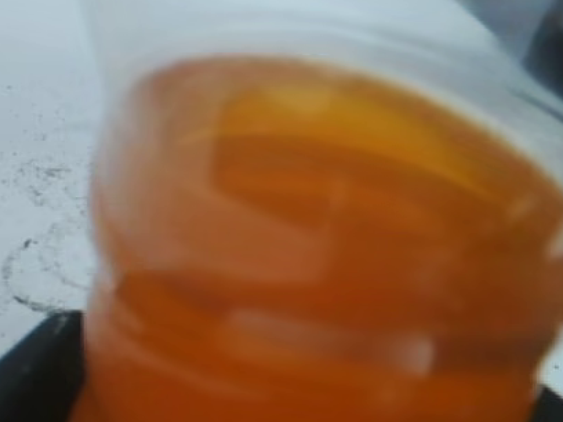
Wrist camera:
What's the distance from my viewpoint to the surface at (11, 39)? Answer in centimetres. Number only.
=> 26.5
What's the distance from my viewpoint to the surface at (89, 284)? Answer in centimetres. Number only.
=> 16.7
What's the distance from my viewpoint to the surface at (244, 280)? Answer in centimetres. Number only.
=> 17.9
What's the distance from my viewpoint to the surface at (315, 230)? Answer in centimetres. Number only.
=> 20.5
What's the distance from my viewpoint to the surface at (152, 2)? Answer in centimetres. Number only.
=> 31.9
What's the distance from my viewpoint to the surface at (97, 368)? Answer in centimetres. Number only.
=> 10.3
